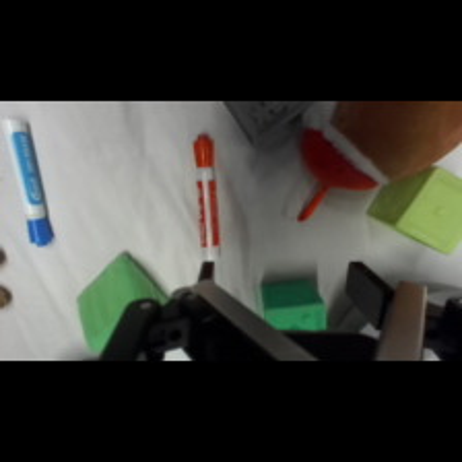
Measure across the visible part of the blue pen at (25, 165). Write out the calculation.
Physical span ≈ 12.1 cm
Edge pixels: (15, 120), (43, 245)
Apparent span = √((43 − 15)² + (245 − 120)²) = 128 px
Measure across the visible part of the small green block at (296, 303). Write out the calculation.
Physical span ≈ 5.3 cm
Edge pixels: (262, 303), (322, 303)
Apparent span = 322 − 262 = 60 px
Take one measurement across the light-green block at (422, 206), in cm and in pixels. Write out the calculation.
Physical span ≈ 5.3 cm
Edge pixels: (409, 235), (441, 168)
Apparent span = √((441 − 409)² + (235 − 168)²) = 74 px
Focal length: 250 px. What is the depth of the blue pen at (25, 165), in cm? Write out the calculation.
Distance from the camera = focal length × physical span / apparent span = 250 × 12.1 / 128 = 23.6 cm
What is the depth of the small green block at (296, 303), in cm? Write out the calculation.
Distance from the camera = focal length × physical span / apparent span = 250 × 5.3 / 60 = 22.1 cm
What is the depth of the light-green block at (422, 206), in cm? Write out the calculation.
Distance from the camera = focal length × physical span / apparent span = 250 × 5.3 / 74 = 17.9 cm
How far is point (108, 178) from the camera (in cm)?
25.0
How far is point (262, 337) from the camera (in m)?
0.077
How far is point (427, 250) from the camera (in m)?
0.257
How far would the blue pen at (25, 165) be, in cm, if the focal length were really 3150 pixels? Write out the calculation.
Distance from the camera = focal length × physical span / apparent span = 3150 × 12.1 / 128 = 297.8 cm
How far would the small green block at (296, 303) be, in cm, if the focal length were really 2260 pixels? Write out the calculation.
Distance from the camera = focal length × physical span / apparent span = 2260 × 5.3 / 60 = 199.6 cm
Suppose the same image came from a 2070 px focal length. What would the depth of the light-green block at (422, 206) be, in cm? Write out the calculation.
Distance from the camera = focal length × physical span / apparent span = 2070 × 5.3 / 74 = 148.3 cm
